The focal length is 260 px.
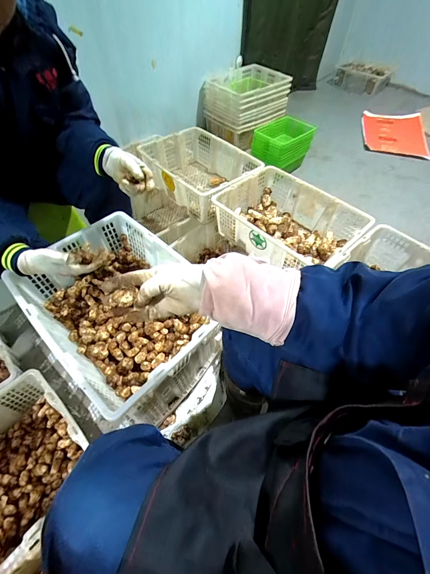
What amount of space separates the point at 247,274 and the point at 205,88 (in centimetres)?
191.2

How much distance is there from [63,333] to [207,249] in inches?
27.26

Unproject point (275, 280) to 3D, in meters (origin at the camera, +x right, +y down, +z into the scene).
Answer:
(0.083, -0.009, 0.351)

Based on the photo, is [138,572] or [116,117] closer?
[138,572]

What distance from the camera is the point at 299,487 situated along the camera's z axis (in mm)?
300

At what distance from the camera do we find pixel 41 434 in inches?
28.77

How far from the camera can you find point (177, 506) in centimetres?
30.2

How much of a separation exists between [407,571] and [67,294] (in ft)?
2.69

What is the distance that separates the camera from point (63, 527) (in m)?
0.27

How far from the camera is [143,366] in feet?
2.06

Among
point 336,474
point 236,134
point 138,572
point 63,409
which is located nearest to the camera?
point 336,474

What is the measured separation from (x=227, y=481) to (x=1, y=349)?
2.558 feet

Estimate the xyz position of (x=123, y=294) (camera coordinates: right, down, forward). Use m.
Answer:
(-0.139, 0.011, 0.389)

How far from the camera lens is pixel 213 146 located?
1301mm

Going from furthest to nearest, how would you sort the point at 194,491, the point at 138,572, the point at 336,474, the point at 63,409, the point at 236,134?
the point at 236,134, the point at 63,409, the point at 194,491, the point at 138,572, the point at 336,474

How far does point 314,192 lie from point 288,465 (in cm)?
94.6

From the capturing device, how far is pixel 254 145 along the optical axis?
62.19 inches

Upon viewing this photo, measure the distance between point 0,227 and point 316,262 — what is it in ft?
3.12

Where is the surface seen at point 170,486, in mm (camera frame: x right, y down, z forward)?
(-54, 242, 312)

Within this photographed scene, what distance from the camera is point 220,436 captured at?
35.9 cm

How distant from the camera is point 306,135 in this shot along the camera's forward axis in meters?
1.57

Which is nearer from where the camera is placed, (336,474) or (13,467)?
(336,474)

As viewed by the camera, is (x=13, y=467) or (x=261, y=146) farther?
(x=261, y=146)
